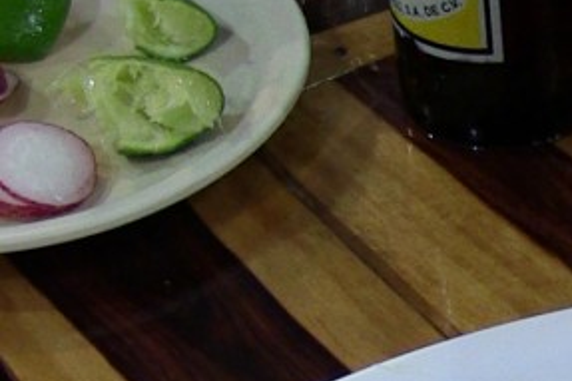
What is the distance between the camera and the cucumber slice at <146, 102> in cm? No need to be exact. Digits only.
89
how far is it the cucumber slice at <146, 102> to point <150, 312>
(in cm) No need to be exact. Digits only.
7
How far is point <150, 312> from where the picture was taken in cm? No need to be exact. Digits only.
85
